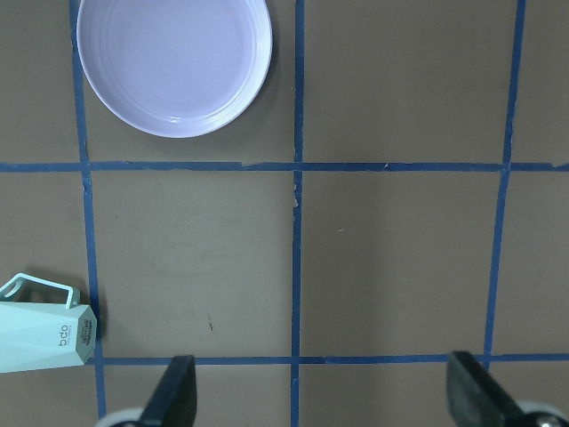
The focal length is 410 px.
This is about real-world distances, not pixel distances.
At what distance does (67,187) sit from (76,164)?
0.03 meters

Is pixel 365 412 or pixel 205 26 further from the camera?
pixel 365 412

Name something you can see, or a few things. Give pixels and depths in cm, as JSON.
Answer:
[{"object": "cup", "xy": [44, 336], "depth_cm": 43.4}]

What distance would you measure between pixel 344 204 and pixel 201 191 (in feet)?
0.55

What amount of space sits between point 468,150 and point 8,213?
1.760 feet

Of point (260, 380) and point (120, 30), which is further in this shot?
point (260, 380)

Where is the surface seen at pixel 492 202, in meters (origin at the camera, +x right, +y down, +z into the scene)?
(0.243, -0.015, 0.486)

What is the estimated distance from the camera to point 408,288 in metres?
0.50

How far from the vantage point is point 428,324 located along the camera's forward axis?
20.12 inches

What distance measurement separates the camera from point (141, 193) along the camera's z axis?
1.563 ft

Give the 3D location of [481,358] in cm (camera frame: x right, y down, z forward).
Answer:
(24.6, 18.2, 52.0)

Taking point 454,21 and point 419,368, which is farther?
point 419,368

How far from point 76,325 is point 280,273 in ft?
0.75

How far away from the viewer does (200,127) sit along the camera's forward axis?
449mm

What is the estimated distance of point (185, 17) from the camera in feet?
1.46

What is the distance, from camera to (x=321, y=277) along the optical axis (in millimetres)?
498

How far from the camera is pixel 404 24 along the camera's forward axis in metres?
0.45

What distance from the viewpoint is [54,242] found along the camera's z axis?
0.48 meters
